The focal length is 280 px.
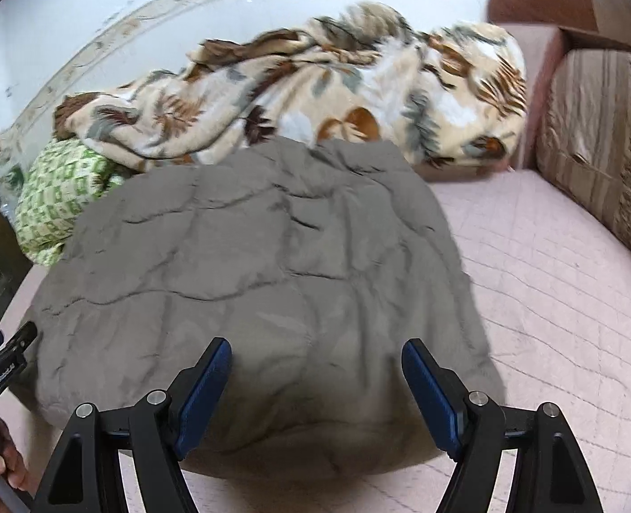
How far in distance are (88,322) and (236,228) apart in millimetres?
147

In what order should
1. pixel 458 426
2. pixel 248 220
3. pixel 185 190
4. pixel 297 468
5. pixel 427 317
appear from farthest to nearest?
pixel 185 190, pixel 248 220, pixel 427 317, pixel 297 468, pixel 458 426

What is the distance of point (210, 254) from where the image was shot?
194 millimetres

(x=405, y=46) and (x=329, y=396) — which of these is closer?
(x=329, y=396)

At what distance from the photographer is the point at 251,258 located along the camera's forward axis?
0.19m

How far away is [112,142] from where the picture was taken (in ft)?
1.26

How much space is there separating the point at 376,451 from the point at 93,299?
234 millimetres

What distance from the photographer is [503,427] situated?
0.05m

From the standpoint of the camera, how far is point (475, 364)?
120mm

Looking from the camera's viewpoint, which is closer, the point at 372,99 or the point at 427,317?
the point at 427,317

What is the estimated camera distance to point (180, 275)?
18.2cm

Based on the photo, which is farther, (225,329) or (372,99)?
(372,99)

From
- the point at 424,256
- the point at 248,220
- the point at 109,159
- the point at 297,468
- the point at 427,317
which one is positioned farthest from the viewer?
the point at 109,159

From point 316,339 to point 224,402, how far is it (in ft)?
0.21

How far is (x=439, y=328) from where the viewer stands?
13.2 cm

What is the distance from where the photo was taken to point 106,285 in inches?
7.13

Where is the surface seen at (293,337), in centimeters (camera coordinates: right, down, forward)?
(-1.3, 4.7, 15.5)

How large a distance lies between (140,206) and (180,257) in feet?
0.35

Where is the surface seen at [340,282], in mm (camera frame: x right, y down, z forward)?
(16, 16, 174)

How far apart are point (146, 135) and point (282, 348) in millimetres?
465

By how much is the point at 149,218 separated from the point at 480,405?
0.28m

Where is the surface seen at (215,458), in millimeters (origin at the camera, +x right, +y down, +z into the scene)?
(-54, 108, 112)

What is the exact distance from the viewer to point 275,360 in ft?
0.47
